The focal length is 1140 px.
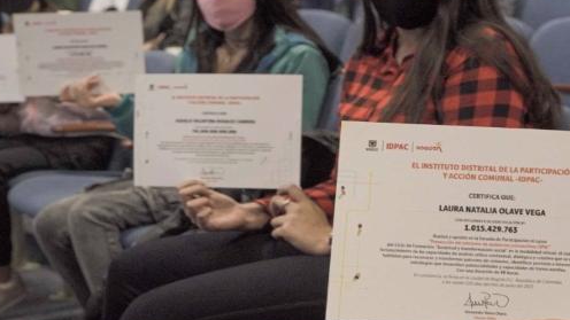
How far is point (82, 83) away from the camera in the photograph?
12.0 feet

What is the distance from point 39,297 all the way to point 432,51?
242cm

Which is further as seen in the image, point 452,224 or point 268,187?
point 268,187

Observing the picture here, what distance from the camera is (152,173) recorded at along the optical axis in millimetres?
2673

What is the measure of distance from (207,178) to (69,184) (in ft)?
4.20

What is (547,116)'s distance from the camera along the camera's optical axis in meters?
2.30

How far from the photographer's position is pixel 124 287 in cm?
263

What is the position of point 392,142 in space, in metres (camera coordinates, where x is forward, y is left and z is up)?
(1.50, -0.14, 0.02)

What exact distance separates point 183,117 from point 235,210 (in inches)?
9.6

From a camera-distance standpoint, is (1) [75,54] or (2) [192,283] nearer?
(2) [192,283]

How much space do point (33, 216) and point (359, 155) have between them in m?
2.33

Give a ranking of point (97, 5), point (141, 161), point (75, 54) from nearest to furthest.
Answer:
point (141, 161) → point (75, 54) → point (97, 5)

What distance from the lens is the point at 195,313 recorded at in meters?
2.26

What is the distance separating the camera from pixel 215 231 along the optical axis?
8.53ft

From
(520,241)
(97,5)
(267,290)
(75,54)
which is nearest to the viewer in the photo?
(520,241)

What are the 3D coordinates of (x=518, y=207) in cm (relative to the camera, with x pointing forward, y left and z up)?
(142, -29, -6)

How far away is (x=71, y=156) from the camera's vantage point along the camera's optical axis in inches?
160

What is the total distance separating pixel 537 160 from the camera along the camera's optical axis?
56.5 inches

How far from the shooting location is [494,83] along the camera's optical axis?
2.28m

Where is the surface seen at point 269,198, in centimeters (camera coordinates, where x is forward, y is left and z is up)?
(260, 3, -9)

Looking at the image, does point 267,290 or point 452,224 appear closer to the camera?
point 452,224

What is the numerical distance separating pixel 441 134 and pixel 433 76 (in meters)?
0.89

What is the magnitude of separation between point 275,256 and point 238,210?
14 centimetres
